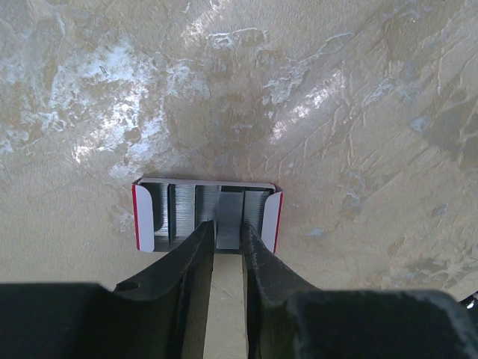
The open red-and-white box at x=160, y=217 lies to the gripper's left.
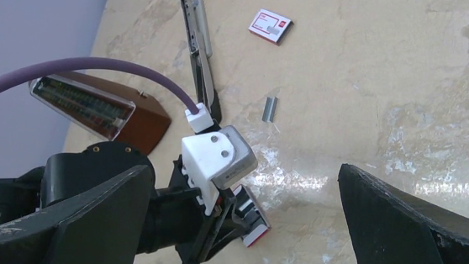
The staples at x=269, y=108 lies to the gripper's right.
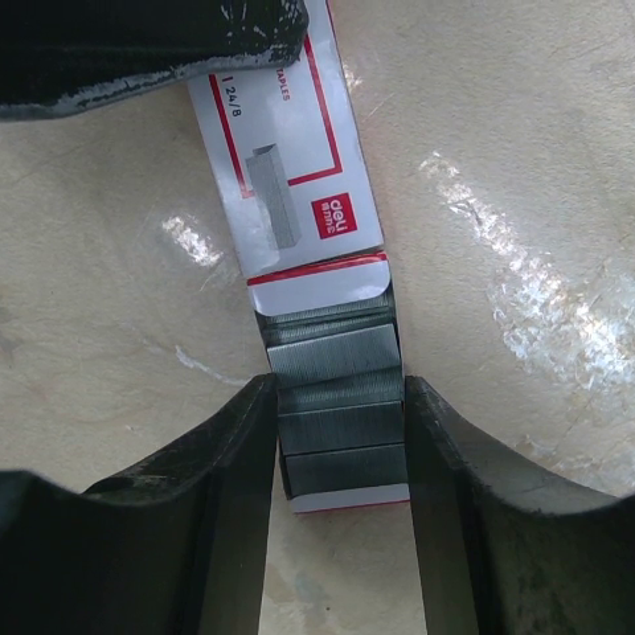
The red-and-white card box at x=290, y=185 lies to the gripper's left.
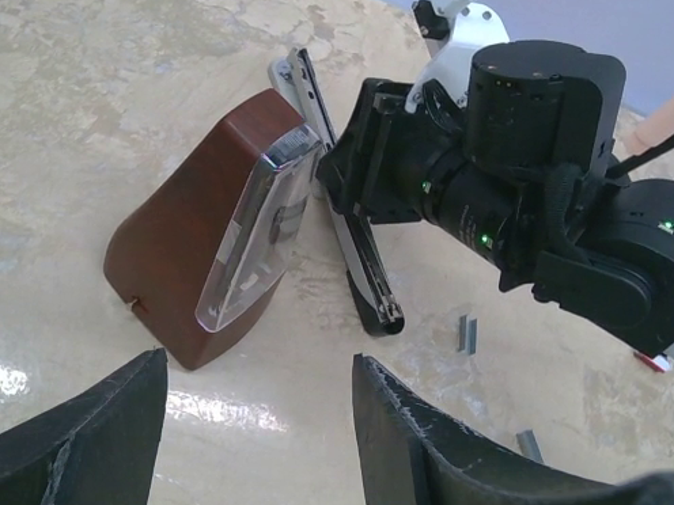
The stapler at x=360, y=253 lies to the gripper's right.
